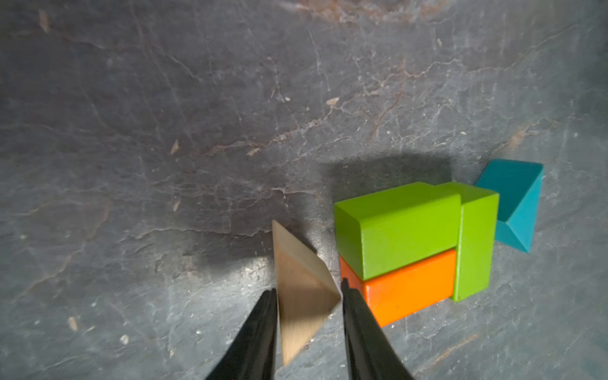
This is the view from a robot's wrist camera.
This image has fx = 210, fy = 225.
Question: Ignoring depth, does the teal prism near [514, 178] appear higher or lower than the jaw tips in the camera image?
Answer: The teal prism near [514, 178] is higher in the camera image.

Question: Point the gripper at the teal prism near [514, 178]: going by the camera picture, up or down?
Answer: Direction: up.

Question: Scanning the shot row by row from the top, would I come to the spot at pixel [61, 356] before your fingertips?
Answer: No.

